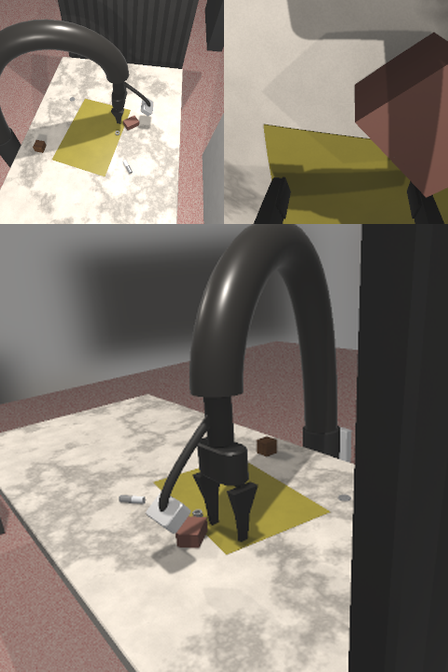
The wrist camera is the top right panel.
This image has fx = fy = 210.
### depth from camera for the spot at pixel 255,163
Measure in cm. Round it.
11 centimeters

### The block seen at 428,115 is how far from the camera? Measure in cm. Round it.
6 centimeters

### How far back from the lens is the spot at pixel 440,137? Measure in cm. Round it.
6 centimeters

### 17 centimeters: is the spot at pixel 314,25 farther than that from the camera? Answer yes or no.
no

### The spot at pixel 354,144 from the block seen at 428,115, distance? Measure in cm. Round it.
5 centimeters

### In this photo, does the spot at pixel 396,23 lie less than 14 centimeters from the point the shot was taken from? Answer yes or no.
yes

